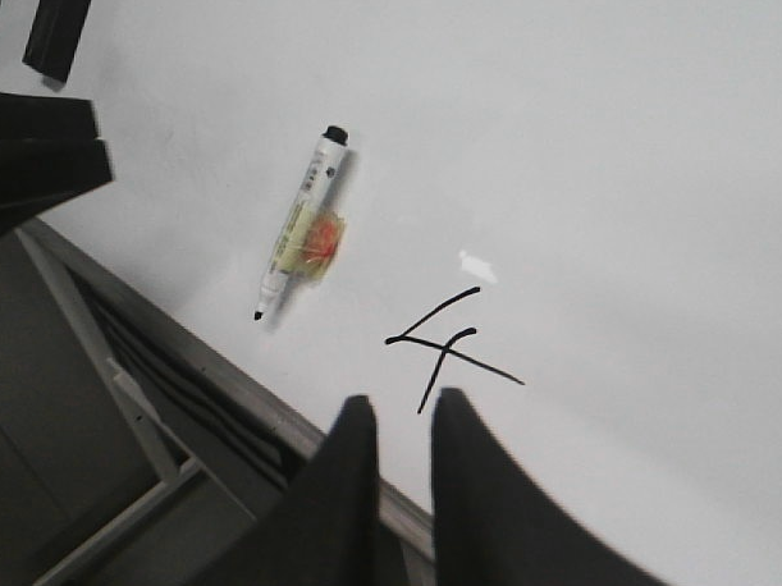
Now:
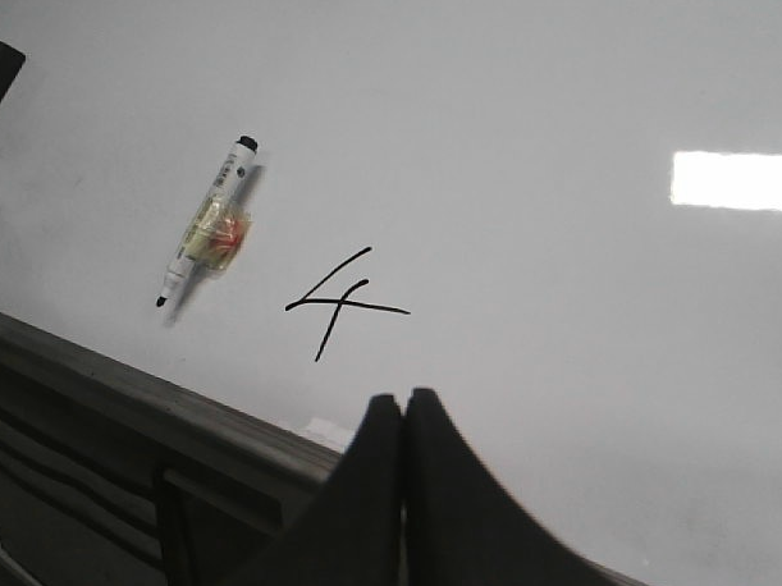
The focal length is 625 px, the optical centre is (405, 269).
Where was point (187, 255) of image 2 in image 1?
[280, 269]
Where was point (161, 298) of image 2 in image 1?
[258, 313]
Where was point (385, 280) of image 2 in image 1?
[499, 334]
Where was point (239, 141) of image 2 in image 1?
[326, 133]
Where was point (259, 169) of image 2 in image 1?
[351, 156]
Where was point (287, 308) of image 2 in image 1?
[387, 342]
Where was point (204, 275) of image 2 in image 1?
[299, 283]
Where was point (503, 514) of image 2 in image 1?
on the gripper
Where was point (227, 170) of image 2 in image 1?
[314, 172]
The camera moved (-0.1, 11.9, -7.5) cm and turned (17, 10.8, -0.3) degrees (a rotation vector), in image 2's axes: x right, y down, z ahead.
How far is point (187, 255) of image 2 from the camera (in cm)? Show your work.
Same point in image 1: (280, 269)
Lens distortion: small
Without the rotation = (280, 269) rotated by (-17, -10.8, 0.3) degrees = (140, 465)
Shift in y = 465 - 255 = 210 px
Pixels from centre = 465 - 269 = 196 px
Depth = (focal length · move down - pixels from centre · move ahead) / shift = (625 · 11.9 - 196 · (-7.5)) / 210 = (7437.5 - (-1470)) / 210 = 8907.5 / 210 = 42.4 cm
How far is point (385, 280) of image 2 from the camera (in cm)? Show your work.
Same point in image 1: (499, 334)
Lens distortion: small
Without the rotation = (499, 334) rotated by (-17, -10.8, 0.3) degrees = (381, 532)
Shift in y = 532 - 280 = 252 px
Pixels from centre = 532 - 269 = 263 px
Depth = (focal length · move down - pixels from centre · move ahead) / shift = (625 · 11.9 - 263 · (-7.5)) / 252 = (7437.5 - (-1972.5)) / 252 = 9410 / 252 = 37.3 cm
